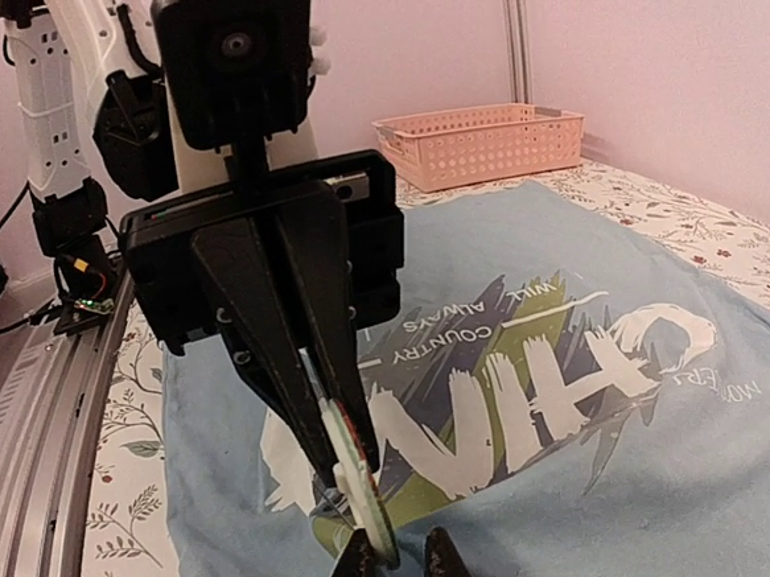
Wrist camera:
<question>Find the gripper displacement, left-right and up-down in the camera view, that aligns it with the brooch at (361, 486). Answer in a sentence.</question>
<answer>Getting the TCP in line with the brooch at (361, 486) takes 0.3 inches to the left and 0.7 inches up.</answer>
<question>Give me the depth of the brooch at (361, 486). Answer in a sentence.</question>
<answer>From where the picture was taken, the brooch at (361, 486) is about 3.5 inches away.</answer>
